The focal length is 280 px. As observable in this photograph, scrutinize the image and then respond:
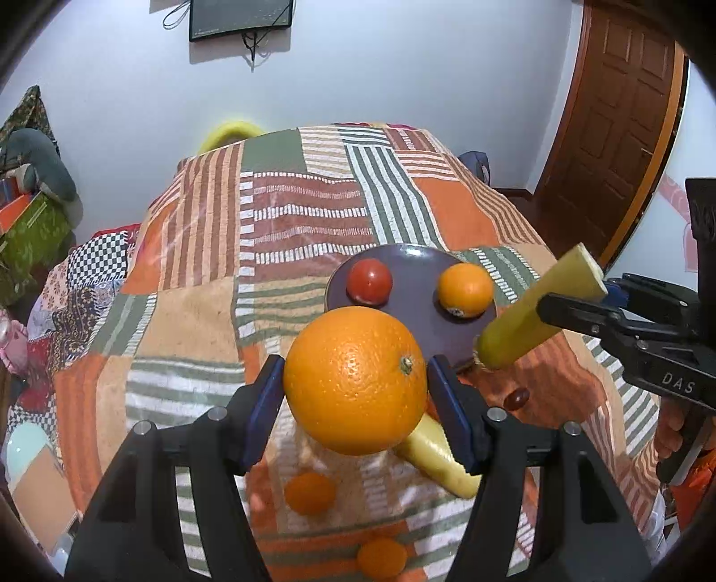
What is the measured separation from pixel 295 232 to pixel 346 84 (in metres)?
1.024

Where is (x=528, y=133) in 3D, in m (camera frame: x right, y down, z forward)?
(1.215, -1.119, 1.467)

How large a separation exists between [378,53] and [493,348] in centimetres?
129.5

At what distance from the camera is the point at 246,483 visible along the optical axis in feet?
0.541

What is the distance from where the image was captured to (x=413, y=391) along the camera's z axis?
10.0cm

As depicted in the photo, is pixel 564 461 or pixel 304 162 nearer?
pixel 564 461

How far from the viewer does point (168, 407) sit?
18.9 centimetres

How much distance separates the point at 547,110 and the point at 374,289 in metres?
2.185

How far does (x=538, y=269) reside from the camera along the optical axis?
37.0 cm

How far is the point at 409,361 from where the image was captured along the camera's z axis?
105mm

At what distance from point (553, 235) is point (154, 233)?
2.224 m

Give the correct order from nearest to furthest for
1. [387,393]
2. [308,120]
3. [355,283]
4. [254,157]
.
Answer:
[387,393], [355,283], [254,157], [308,120]

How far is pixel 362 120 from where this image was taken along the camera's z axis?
112.8 cm

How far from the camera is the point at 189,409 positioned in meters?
0.200

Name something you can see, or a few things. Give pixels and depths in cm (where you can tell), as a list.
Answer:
- purple plate (416,262): 34.6 cm
- small orange (466,290): 26.9 cm
- tomato (369,280): 28.2 cm
- wooden door (613,134)

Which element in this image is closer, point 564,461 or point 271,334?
point 564,461

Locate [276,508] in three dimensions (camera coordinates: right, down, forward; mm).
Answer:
(-64, 169, 155)

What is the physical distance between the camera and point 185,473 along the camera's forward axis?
0.522ft
